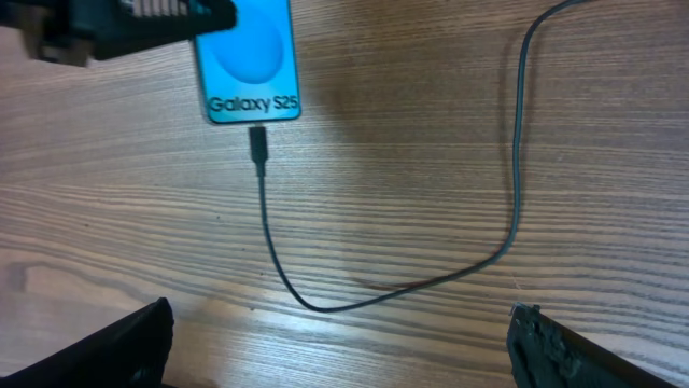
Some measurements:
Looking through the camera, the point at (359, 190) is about 30 cm away.
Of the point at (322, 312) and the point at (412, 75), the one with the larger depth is the point at (322, 312).
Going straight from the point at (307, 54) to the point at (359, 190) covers 13 cm.
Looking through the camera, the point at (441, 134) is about 28 cm away.
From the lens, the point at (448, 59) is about 27 cm away.
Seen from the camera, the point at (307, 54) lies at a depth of 31 cm.
